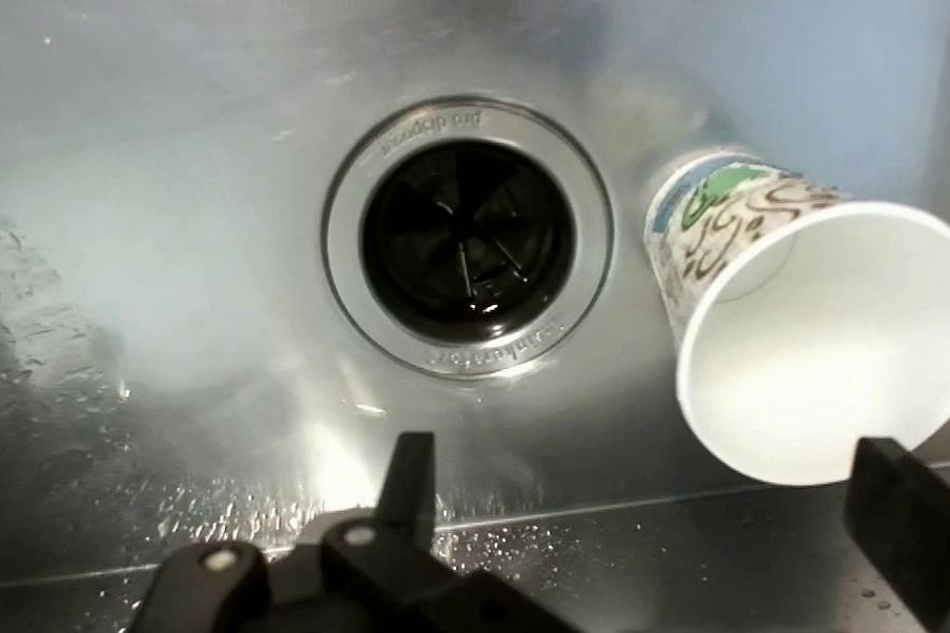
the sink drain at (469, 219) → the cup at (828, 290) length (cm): 15
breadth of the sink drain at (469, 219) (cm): 11
